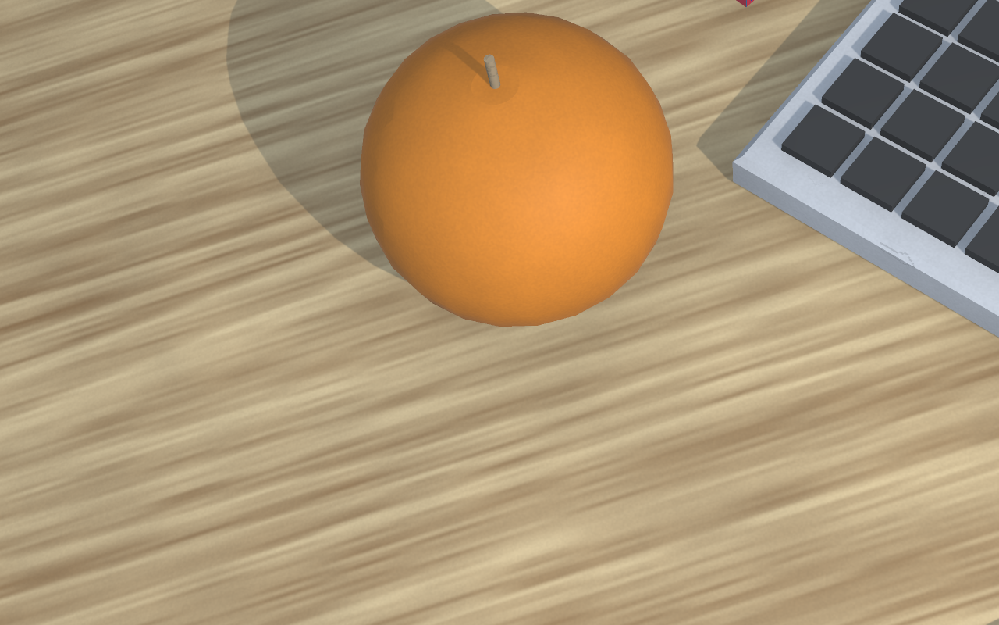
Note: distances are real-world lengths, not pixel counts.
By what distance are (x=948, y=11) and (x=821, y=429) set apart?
0.418 ft

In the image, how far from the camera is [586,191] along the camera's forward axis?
36.1 cm

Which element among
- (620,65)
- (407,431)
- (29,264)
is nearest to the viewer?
(620,65)

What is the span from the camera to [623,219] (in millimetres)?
369

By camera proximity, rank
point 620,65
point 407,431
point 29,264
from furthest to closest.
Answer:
point 29,264 > point 407,431 > point 620,65

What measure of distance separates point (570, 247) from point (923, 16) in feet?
0.449

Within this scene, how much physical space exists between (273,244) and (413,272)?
0.077 m

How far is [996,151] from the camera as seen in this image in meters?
0.403

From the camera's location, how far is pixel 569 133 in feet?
1.182

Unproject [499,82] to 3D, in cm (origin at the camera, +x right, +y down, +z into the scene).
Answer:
(0.0, -5.5, 36.3)

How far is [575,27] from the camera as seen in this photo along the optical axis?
1.259ft

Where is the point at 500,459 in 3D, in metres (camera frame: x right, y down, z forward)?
(0.000, 0.039, 0.401)

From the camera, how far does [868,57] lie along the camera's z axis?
1.393ft

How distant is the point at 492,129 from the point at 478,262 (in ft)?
0.105

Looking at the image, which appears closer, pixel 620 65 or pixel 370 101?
pixel 620 65

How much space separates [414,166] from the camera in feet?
1.201

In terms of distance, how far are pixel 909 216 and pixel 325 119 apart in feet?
0.577

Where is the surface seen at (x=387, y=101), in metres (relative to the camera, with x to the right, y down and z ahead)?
(-0.028, -0.053, 0.379)

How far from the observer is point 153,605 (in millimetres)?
396

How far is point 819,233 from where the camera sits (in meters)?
0.418

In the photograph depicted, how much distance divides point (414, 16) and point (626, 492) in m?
0.174

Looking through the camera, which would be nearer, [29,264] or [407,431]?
[407,431]
